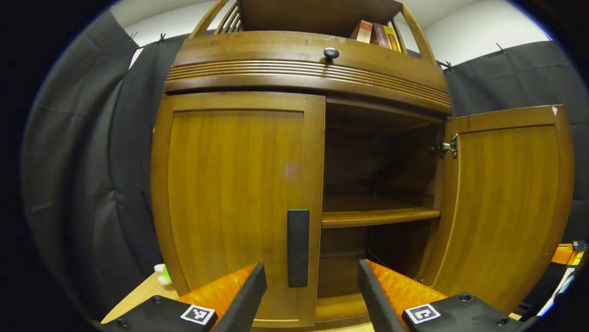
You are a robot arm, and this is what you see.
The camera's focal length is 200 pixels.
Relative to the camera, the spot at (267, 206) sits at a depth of 29.3 cm.
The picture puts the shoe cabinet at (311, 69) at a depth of 29.5 cm.
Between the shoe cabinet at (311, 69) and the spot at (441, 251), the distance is 48.3 cm.
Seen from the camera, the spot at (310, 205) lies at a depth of 30.0 cm.
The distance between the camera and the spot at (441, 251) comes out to 29.4 cm.
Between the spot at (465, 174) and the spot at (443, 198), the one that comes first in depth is the spot at (465, 174).
